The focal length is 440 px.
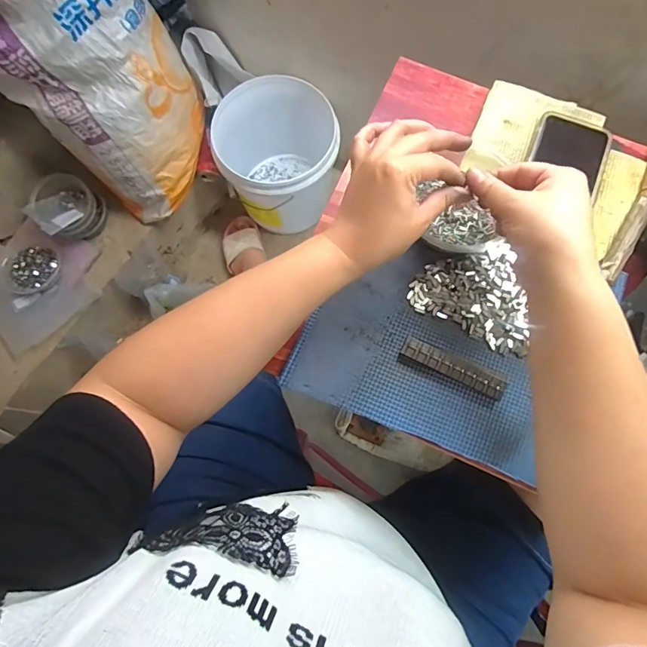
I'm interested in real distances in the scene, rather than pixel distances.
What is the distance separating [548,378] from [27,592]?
12.94 inches

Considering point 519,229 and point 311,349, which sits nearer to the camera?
point 519,229

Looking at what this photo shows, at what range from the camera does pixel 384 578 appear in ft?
0.929

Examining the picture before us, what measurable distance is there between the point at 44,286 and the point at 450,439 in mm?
930

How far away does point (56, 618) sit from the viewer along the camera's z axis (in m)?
0.202

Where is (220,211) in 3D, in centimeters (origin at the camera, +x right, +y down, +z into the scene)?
(-28.4, -30.9, 121.9)

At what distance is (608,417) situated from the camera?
0.917 feet

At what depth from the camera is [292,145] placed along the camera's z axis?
3.505 feet

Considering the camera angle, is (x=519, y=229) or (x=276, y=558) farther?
(x=519, y=229)

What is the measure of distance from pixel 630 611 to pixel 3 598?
331 mm

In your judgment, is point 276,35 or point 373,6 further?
point 276,35

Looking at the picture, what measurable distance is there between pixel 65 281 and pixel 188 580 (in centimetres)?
92.2

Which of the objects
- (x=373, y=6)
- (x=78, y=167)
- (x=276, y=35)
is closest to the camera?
(x=373, y=6)

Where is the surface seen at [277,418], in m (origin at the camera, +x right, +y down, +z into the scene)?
(-0.066, 0.135, 0.630)

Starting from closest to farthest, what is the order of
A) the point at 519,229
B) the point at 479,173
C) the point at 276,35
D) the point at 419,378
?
1. the point at 519,229
2. the point at 479,173
3. the point at 419,378
4. the point at 276,35

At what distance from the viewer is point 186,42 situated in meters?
0.882

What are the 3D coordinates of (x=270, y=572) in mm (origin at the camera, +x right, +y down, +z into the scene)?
(-31, 146, 259)

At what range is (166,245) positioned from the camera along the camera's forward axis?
1.110 metres

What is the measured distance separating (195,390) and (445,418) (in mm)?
224

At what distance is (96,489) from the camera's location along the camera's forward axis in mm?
271

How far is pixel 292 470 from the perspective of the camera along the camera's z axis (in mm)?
630

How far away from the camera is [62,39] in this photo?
699 millimetres

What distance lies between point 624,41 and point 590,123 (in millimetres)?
175
